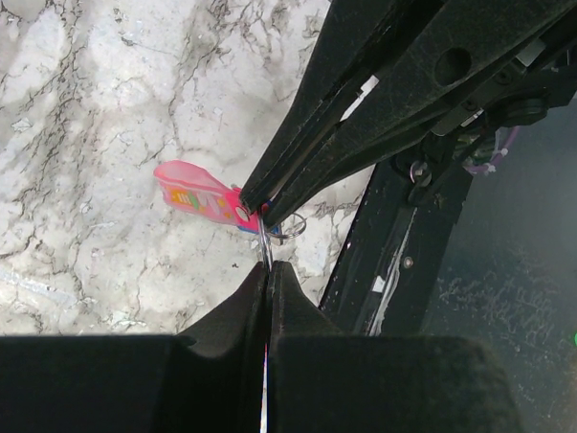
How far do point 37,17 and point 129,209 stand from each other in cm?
14.8

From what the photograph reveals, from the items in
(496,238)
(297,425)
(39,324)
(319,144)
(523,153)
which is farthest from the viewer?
(523,153)

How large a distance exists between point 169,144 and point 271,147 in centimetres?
20.3

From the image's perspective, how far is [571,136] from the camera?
54.2 centimetres

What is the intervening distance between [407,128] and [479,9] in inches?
2.11

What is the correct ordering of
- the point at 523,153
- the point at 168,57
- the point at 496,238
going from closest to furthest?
the point at 168,57 → the point at 496,238 → the point at 523,153

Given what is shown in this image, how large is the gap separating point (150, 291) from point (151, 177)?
89 mm

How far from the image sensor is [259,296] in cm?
10.3

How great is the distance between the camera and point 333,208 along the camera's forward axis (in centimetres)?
36.6

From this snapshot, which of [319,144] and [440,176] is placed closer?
[319,144]

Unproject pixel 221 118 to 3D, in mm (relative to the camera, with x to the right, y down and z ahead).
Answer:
(-57, -84, 321)

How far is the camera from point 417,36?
0.338 feet

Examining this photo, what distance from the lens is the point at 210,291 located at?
309 millimetres

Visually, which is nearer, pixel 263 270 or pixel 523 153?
pixel 263 270

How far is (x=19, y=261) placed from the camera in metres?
0.25

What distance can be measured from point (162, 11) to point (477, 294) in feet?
1.45

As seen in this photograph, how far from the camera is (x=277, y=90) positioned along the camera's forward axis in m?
0.34

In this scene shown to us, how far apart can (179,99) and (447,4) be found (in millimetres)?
257

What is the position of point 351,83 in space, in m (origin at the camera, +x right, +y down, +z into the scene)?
(0.018, -0.039, 0.110)

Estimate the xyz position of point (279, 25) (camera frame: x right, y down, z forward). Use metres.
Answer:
(-0.008, -0.177, 0.350)

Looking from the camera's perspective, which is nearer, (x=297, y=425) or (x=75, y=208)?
(x=297, y=425)

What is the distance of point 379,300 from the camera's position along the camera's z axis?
383 millimetres

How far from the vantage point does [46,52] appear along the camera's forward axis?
0.877ft
